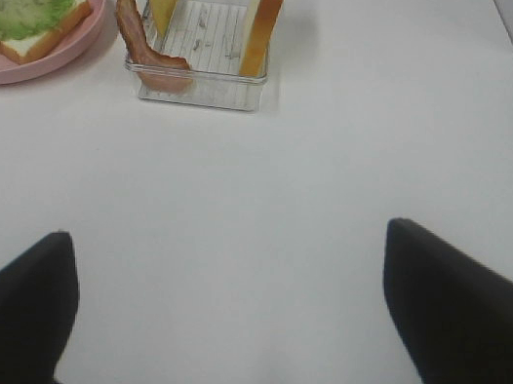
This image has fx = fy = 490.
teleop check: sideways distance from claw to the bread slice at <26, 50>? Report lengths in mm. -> 186 mm left or so.
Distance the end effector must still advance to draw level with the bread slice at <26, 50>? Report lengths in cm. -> Still 38.4 cm.
